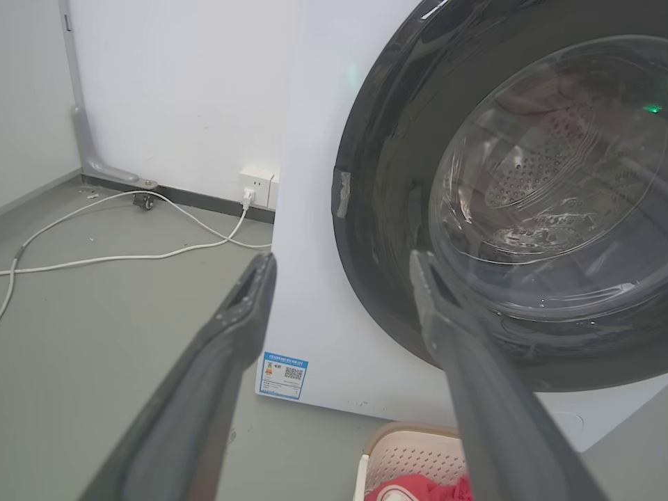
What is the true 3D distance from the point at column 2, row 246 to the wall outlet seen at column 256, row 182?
Estimated: 65.5 centimetres.
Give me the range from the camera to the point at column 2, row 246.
About 85.9 centimetres.
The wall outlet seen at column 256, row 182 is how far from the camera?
Maybe 105.4 centimetres.
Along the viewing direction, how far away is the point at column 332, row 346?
It's roughly 51.2 centimetres from the lens.
